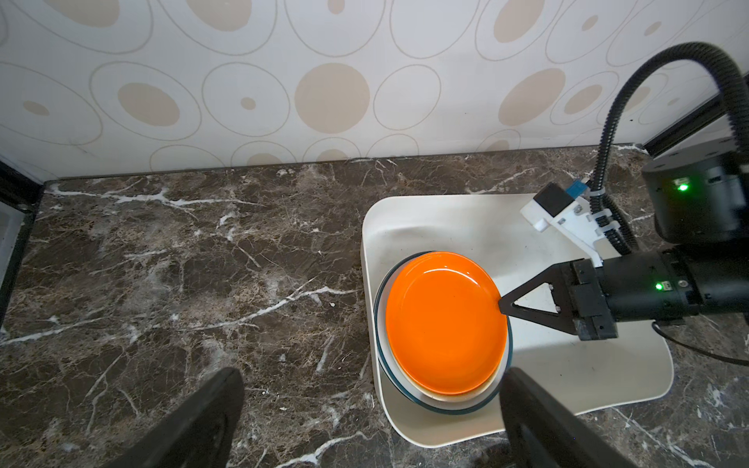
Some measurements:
side-to-side offset of the plastic bin near <567, 365> from fingertips
I need it in centimeters.

27.8 centimetres to the right

If the gripper moves 30 centimetres in the direction it points, is it still short of the orange plate near <442, 323>, or not? Reply YES or NO.

NO

Quick one: lateral offset from the jaws to the orange plate near <442, 323> (centimeters)?

9.0 centimetres to the right

Tell me whether the jaws would still fall short of the plastic bin near <567, 365> once pushed 14 centimetres along their axis. Reply YES or NO.

YES

